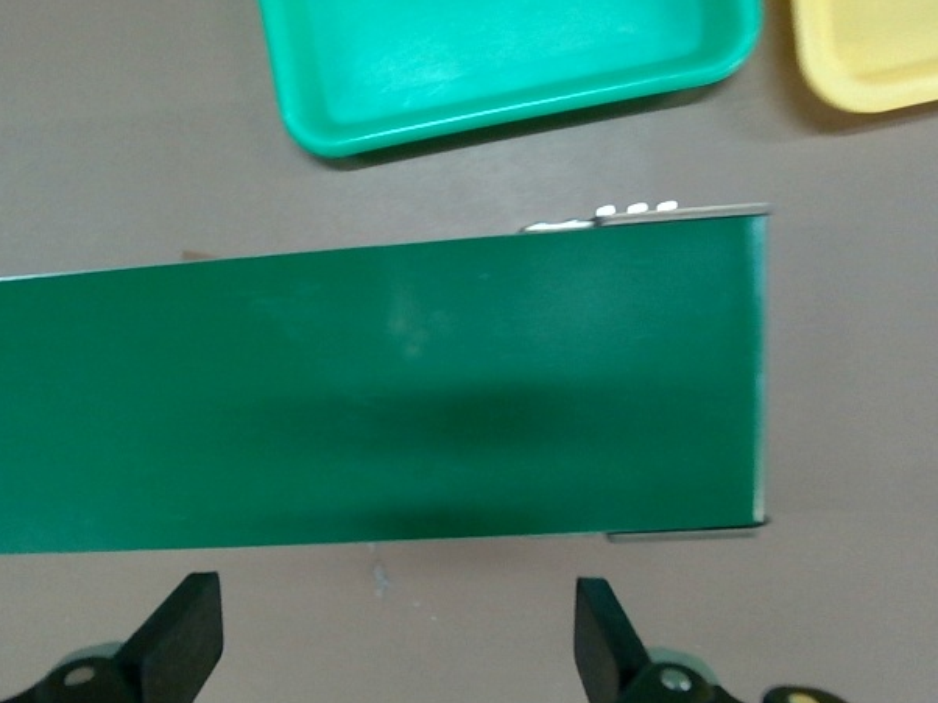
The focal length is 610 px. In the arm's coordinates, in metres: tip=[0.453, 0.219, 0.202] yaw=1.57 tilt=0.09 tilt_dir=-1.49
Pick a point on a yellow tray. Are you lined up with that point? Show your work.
Yellow tray: pixel (867, 50)
Where the gripper would land: (444, 459)
Gap right in the picture: about 0.222 m
Gap up in the picture: about 0.208 m
Picture right, in the arm's axes = (cos(yaw), sin(yaw)) = (cos(1.57), sin(1.57)) = (0.001, 1.000)
Picture up, in the arm's axes = (-sin(yaw), cos(yaw)) = (-1.000, 0.001)
Move = gap right * picture right + gap up * picture up = 0.222 * (0.001, 1.000) + 0.208 * (-1.000, 0.001) = (-0.208, 0.222) m
Target = tip + move = (0.453, 0.219) + (-0.208, 0.222) = (0.245, 0.441) m
Length of the move = sqrt((-0.208)^2 + 0.222^2) = 0.304 m
Lined up (within 0.02 m)? 0.304 >= 0.02, so no
